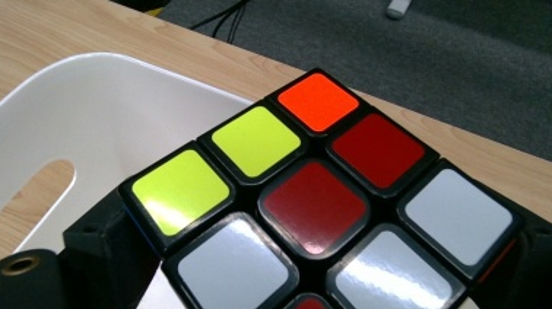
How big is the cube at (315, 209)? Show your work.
Physical size ≈ 2.0 cm
Endpoints: (284, 175), (345, 242)
Size in the image = √((345 − 284)² + (242 − 175)²) = 91 px
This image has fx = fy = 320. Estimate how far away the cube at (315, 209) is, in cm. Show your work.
Depth = focal length × physical size / size in the image = 320 × 2.0 / 91 = 7.0 cm
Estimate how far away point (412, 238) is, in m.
0.067
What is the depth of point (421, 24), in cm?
127.9
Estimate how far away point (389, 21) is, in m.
1.286
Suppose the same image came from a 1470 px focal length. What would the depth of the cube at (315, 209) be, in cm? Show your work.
Depth = focal length × physical size / size in the image = 1470 × 2.0 / 91 = 32.3 cm
